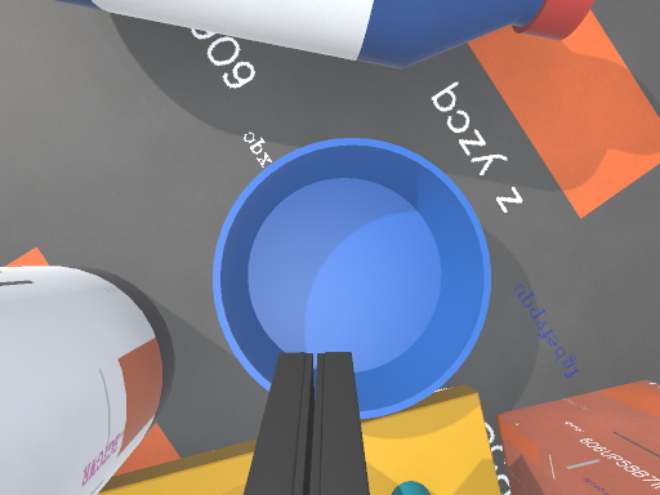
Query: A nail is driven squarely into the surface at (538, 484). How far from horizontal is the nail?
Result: 0 deg
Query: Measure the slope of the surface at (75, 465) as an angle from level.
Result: 90 deg
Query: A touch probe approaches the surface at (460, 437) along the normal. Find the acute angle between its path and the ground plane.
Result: 90 deg
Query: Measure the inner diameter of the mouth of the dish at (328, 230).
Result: 0.082m
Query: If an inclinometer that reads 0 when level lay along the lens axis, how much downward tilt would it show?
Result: 85 deg
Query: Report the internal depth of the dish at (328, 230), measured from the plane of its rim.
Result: 0.023m
